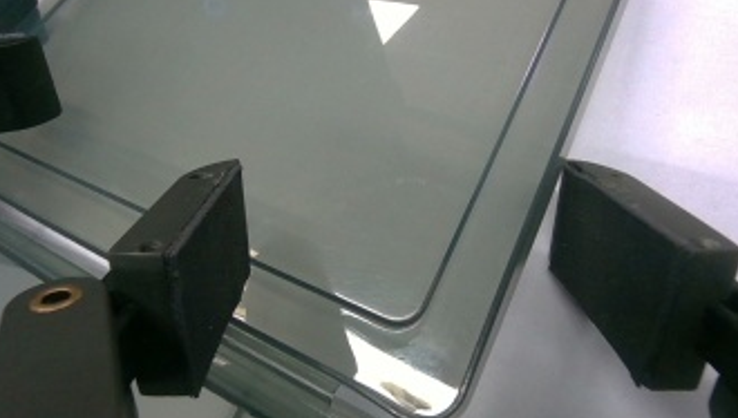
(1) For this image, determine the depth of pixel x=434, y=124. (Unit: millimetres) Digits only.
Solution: 111
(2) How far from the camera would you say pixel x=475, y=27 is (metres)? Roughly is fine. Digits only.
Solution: 0.13
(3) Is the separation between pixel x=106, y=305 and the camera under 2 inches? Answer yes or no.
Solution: no
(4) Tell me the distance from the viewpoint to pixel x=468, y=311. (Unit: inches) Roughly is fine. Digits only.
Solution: 4
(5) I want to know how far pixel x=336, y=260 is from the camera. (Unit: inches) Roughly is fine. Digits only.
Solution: 4
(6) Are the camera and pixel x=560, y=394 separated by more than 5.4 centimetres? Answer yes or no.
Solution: yes
